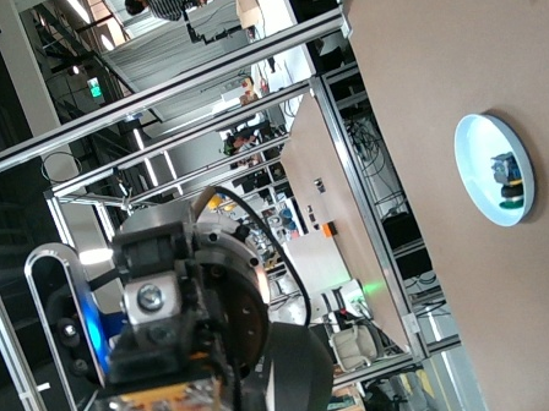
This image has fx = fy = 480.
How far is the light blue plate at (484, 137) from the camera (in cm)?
73.2
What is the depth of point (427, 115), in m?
0.932
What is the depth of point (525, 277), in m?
0.790
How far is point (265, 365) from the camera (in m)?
0.403
